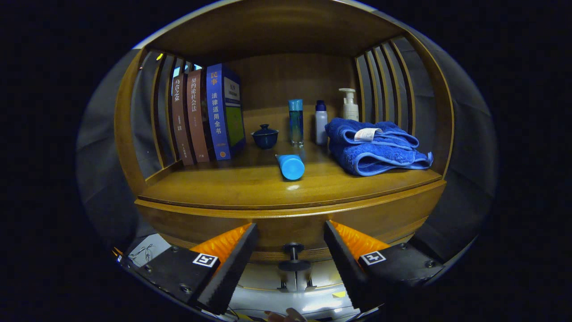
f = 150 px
Who's closer to the camera, the countertop at x=250, y=184 or point x=172, y=141? It's the countertop at x=250, y=184.
Find the depth of point x=324, y=255. It's about 0.148 metres away.
Say which is nearer to the lens: point x=178, y=213 or point x=384, y=95. Point x=178, y=213 is closer.
Quick one: depth of point x=220, y=177? Close to 0.225 metres.
Can you tell how far point x=224, y=136 is from the camera? Looks like 0.304 metres.
